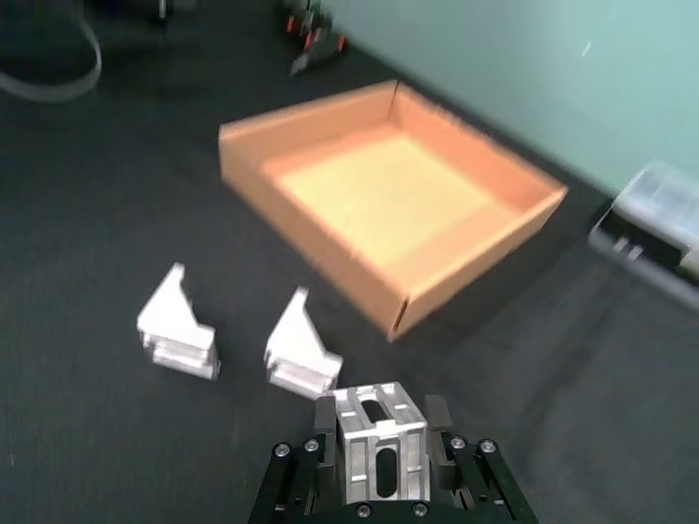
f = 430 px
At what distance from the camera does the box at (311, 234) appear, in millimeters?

The box at (311, 234) sits about 287 mm away.

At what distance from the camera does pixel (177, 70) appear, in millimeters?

Pixel (177, 70) sits about 462 mm away.

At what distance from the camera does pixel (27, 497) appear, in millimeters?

Pixel (27, 497) sits about 184 mm away.

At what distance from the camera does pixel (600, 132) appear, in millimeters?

Pixel (600, 132) sits about 667 mm away.

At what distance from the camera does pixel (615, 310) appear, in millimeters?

Pixel (615, 310) sits about 326 mm away.

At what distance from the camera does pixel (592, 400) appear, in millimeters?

Pixel (592, 400) sits about 267 mm away.

